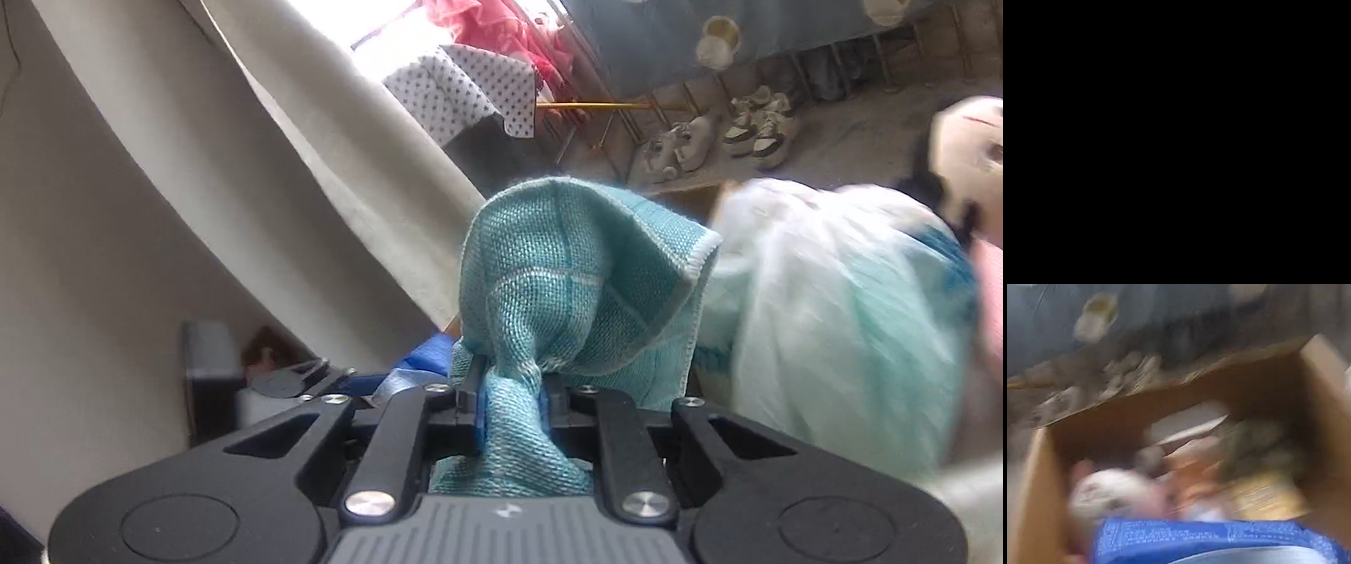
How far is the point at (1240, 363) from me, looking through this camera in metres? Tell me briefly.

Around 0.364 m.

Are the camera and the point at (1315, 451) separated by more than 0.23 m?

yes

Let me know the depth of the point at (1167, 316). Report lengths in metres. Answer in a sentence.

The camera is 1.410 m from the point at (1167, 316).

Need depth of the point at (1259, 508) from the camera. Report lengths in metres. Answer in a sentence.

It's about 0.319 m away.

Not the pixel distance, the real one: how far is the point at (1259, 508) from the point at (1149, 469) in metres? Tell me briefly.

Just about 0.109 m.

